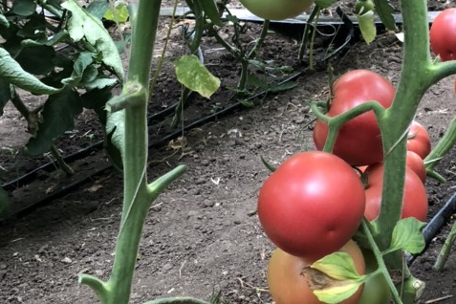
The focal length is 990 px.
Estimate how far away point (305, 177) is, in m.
0.661
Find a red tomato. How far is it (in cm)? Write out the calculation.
Position in the image: (312, 204)
Endpoints: (275, 245), (346, 163)
Size in pixels = √((346 - 275)² + (245 - 163)²) = 108 px
True size ≈ 7.2 cm
Distance = focal length · true size / size in pixels = 990 · 7.2 / 108 = 66.0 cm
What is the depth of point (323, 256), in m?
0.679
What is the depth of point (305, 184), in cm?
65.8
